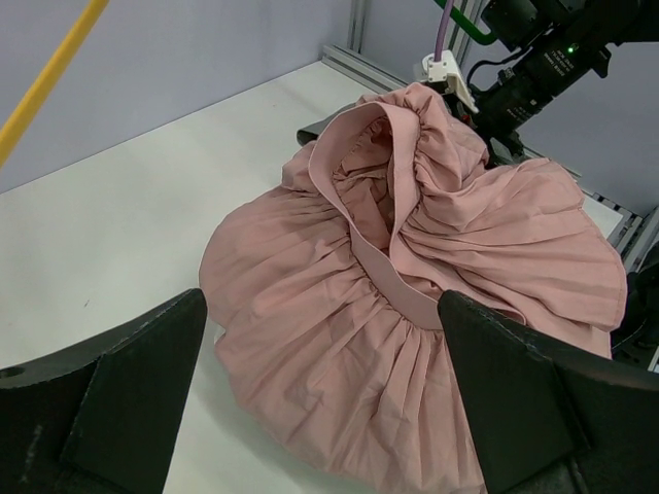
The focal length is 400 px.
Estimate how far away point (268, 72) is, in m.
0.847
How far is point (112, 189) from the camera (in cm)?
62.8
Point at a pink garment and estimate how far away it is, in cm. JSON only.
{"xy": [325, 275], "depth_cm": 33.2}
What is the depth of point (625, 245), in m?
0.656
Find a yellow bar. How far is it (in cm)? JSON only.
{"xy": [19, 120], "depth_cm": 26.2}
